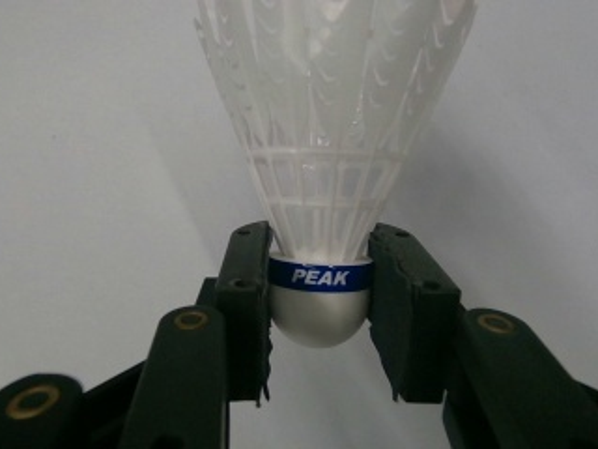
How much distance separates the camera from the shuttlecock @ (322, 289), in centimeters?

7.4 cm

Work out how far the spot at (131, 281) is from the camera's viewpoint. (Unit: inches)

6.4 in

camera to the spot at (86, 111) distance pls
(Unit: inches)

7.1 in

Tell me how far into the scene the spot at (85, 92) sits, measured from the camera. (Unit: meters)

0.182 m

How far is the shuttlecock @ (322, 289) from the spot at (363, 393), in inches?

3.6 in

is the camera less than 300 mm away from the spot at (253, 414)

yes

